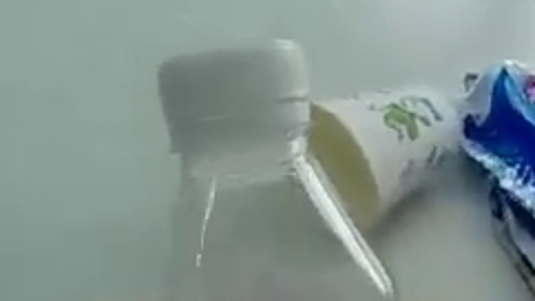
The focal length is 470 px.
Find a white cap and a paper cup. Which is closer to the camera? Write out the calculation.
White cap: at (255, 89), depth ≈ 8.3 cm
Paper cup: at (376, 140), depth ≈ 21.3 cm
Compare the depths: 8.3 < 21.3
Answer: white cap
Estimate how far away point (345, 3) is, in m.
0.45
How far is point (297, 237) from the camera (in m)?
0.08
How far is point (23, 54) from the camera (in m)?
0.35
